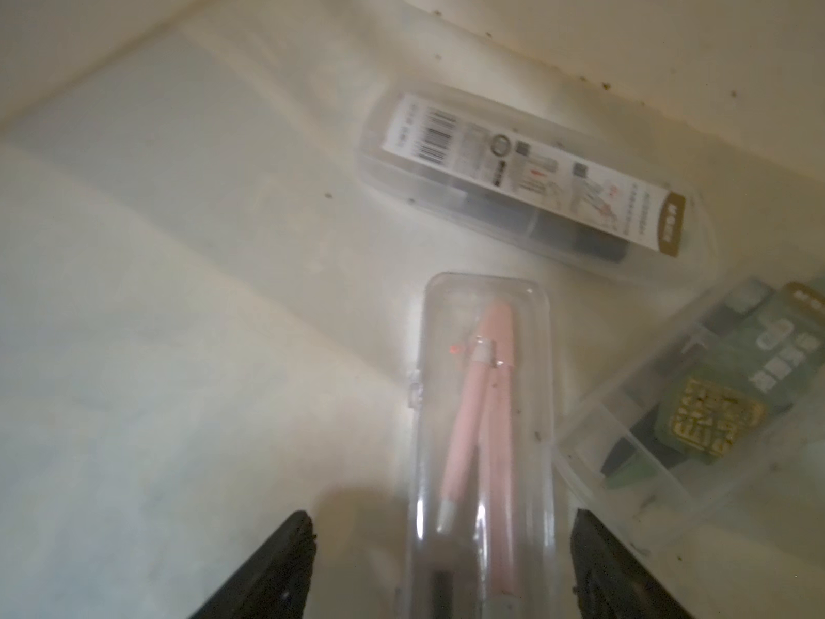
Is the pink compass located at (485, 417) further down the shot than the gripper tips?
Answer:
no
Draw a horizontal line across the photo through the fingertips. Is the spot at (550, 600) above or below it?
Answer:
below
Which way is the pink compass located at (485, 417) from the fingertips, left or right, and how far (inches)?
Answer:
right by 0.6 in
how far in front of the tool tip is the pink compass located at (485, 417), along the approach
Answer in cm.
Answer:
approximately 3.3 cm
